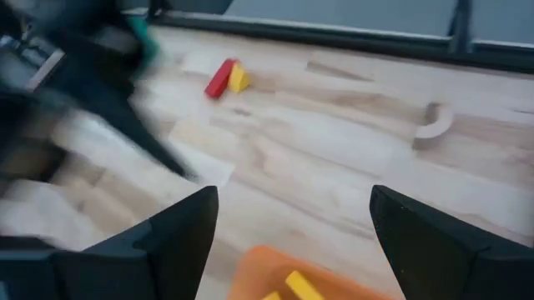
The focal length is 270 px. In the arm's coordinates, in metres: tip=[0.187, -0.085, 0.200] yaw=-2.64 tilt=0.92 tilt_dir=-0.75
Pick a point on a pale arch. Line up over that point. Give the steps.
Pale arch: pixel (435, 122)
Spot straight below the gripper: (357, 259)
Error right in the picture ≈ 0.108 m
Error up in the picture ≈ 0.146 m
Picture right, in the arm's axes = (cos(yaw), sin(yaw)) = (cos(-2.64), sin(-2.64)) = (-0.877, -0.481)
Picture up, in the arm's axes = (-sin(yaw), cos(yaw)) = (0.481, -0.877)
Move = error right · picture right + error up · picture up = 0.108 · (-0.877, -0.481) + 0.146 · (0.481, -0.877) = (-0.024, -0.180) m
Target = tip + move = (0.187, -0.085) + (-0.024, -0.180) = (0.163, -0.265) m
Distance to move = √((-0.024)² + (-0.180)²) = 0.182 m
Lined up already (within 0.02 m)? 0.182 ≥ 0.02, so no
